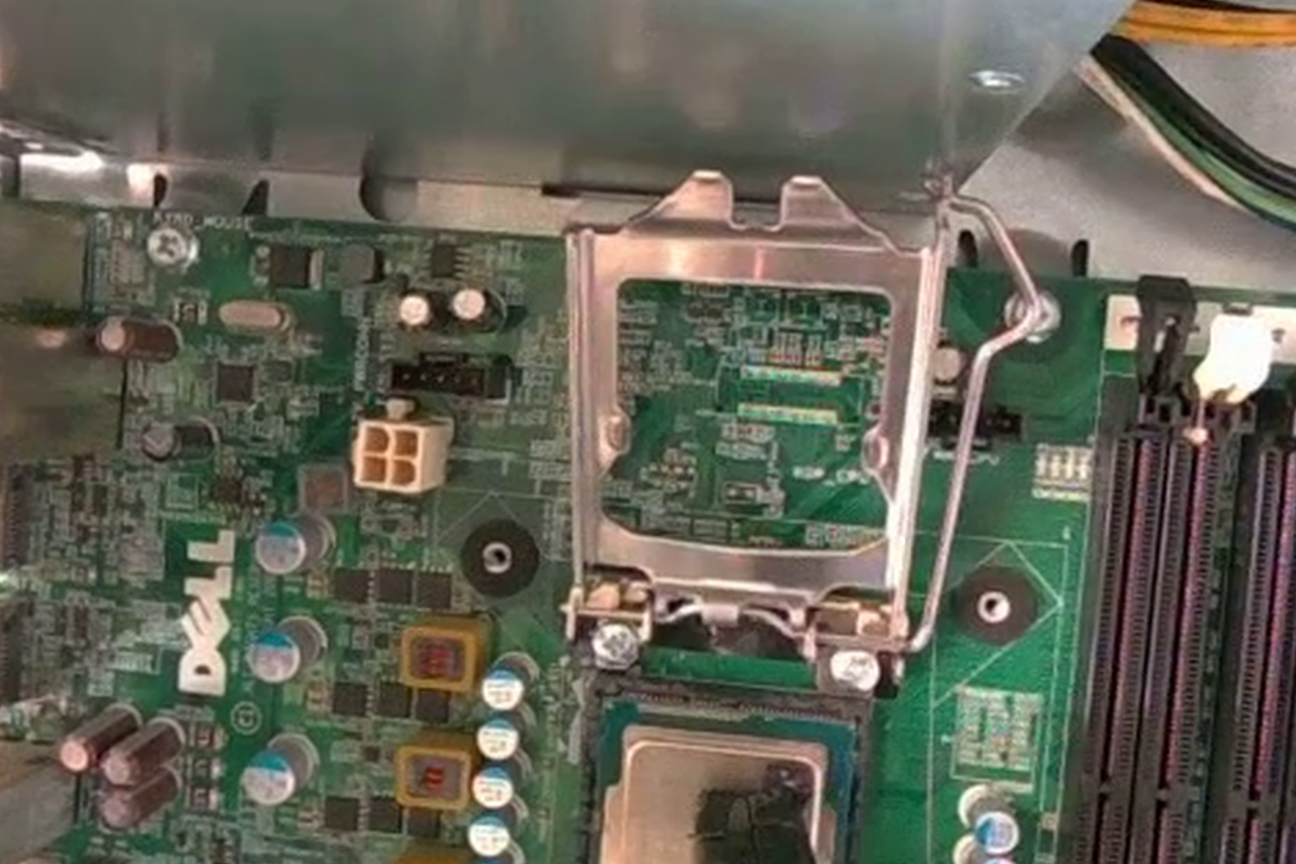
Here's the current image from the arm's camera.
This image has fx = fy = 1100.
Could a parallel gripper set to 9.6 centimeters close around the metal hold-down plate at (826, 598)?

yes

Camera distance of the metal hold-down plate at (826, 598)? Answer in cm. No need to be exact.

16

